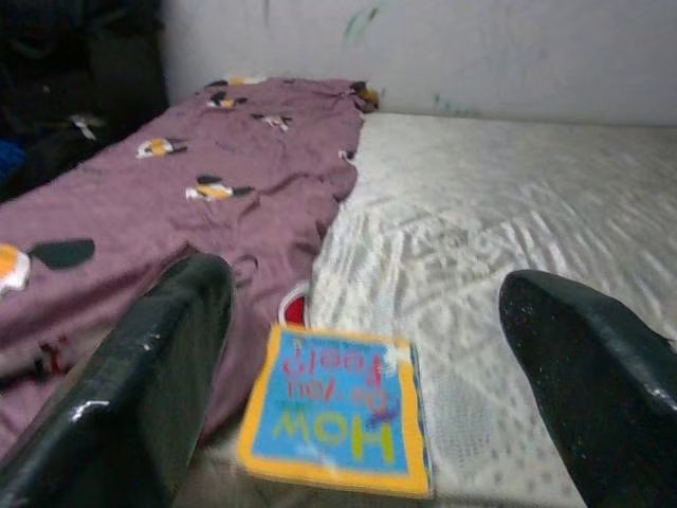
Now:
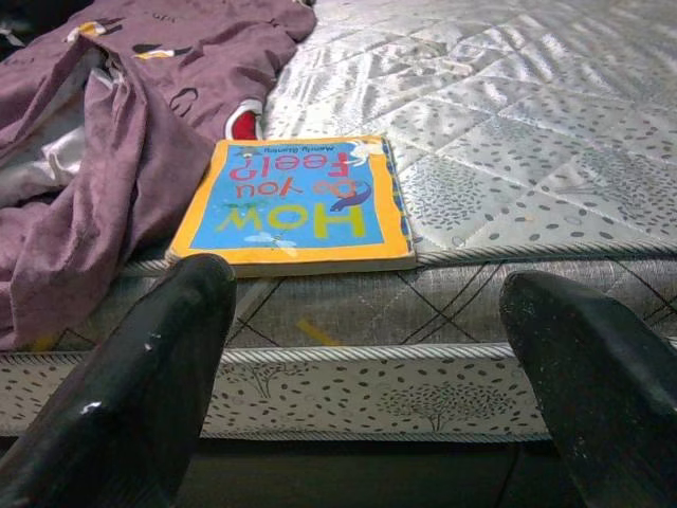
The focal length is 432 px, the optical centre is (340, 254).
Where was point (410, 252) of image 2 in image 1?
[430, 490]
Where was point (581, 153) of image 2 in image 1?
hidden
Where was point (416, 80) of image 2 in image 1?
[441, 274]
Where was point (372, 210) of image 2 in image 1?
[400, 431]
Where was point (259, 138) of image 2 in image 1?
[306, 322]
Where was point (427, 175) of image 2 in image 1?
[446, 393]
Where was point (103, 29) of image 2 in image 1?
[170, 147]
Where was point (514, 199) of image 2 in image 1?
[517, 438]
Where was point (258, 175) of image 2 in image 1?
[306, 371]
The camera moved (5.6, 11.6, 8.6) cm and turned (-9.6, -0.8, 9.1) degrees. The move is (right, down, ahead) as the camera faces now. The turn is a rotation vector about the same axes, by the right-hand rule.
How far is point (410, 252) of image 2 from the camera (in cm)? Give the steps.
In image 1: (430, 490)
Lens distortion: small
Corrected for the turn = (430, 490) rotated by (9.6, 0.8, -9.1) degrees = (458, 388)
Shift in y = 388 − 252 = 136 px
Pixels from centre = 388 − 254 = 134 px
Depth = (focal length × move down − pixels from centre × move ahead) / shift = (432 × 11.6 − 134 × 8.6) / 136 = (5011.2 − 1152.4) / 136 = 3858.8 / 136 = 28.4 cm
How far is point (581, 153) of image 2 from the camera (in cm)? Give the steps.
In image 1: hidden, so can't triangulate
Depth by eye ≈ 36.2 cm
